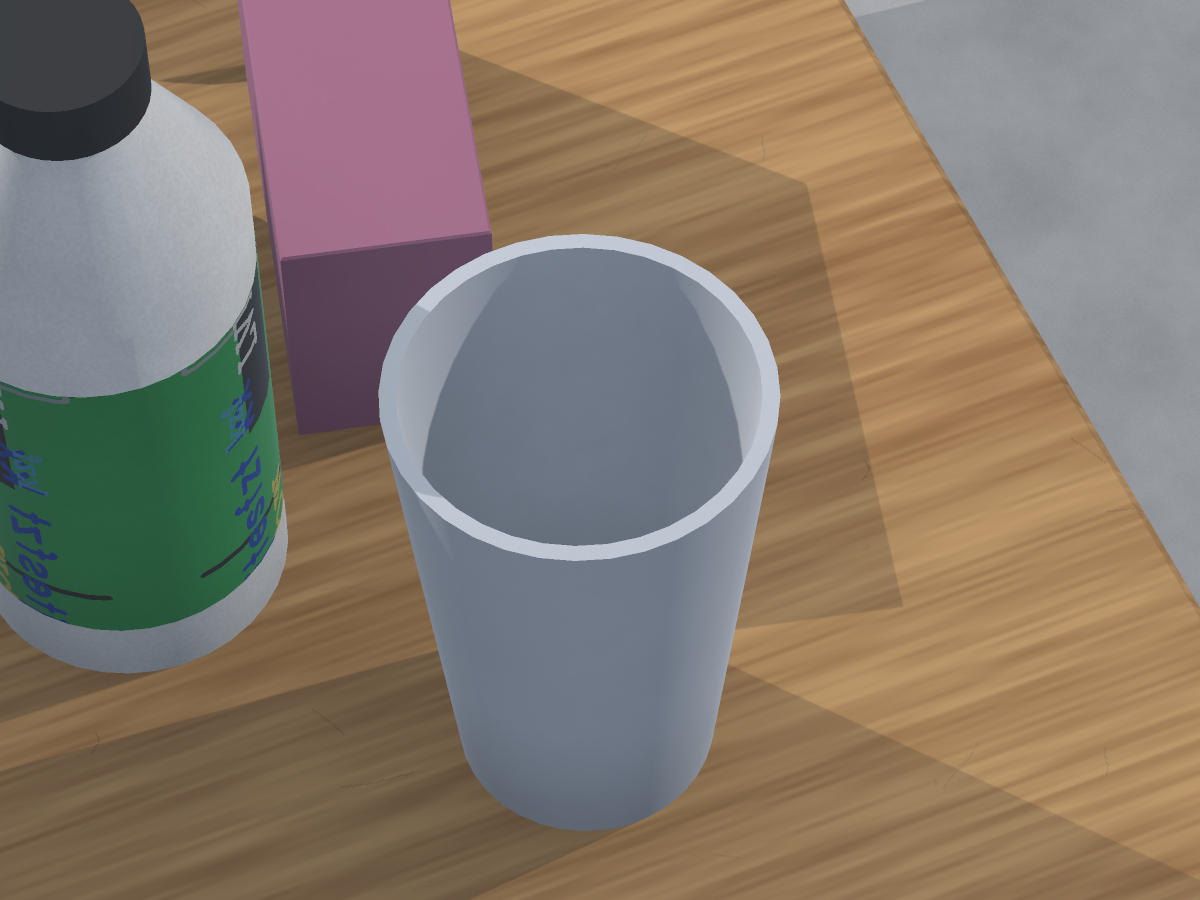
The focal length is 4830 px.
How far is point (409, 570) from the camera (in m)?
0.926
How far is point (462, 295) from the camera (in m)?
0.836
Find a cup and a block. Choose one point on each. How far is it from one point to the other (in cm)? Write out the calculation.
Cup: at (580, 451), depth ≈ 87.9 cm
Block: at (359, 182), depth ≈ 90.8 cm
Offset across the image ≈ 6.5 cm
Depth offset = 90.8 − 87.9 = 2.9 cm
Distance = √(offset across the image² + depth offset²) = √(6.5² + 2.9²) = 7.1 cm
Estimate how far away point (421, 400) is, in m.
0.839
